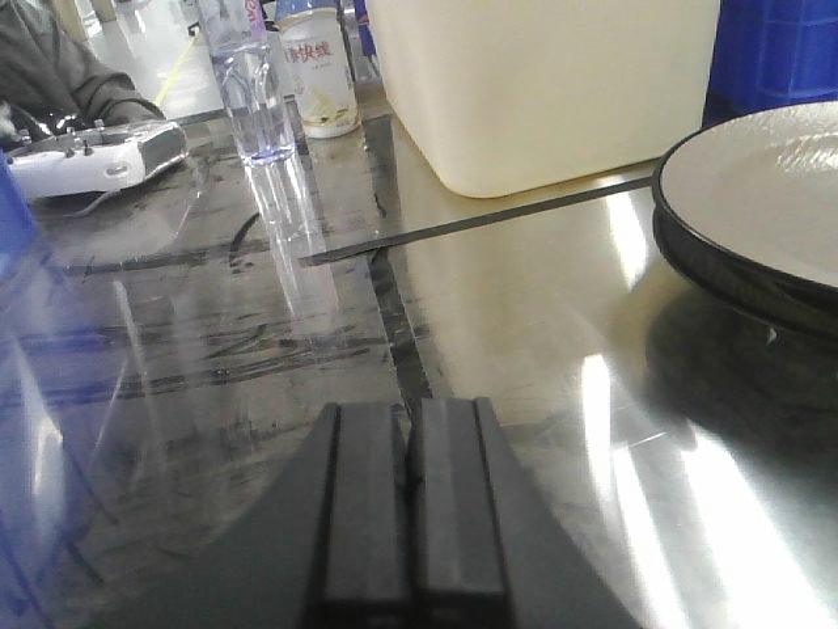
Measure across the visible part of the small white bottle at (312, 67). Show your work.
Actual size ≈ 6.0 cm
Opposite edges: (291, 72), (347, 59)
Apparent size = √((347 - 291)² + (72 - 59)²) = 57 px
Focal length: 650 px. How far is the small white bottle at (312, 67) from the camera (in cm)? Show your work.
Distance = focal length × actual size / apparent size = 650 × 6.0 / 57 = 68.4 cm
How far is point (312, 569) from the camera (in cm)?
7.1
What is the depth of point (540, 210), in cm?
49.2
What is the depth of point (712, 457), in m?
0.281
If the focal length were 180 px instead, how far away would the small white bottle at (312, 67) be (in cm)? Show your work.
Distance = focal length × actual size / apparent size = 180 × 6.0 / 57 = 18.9 cm
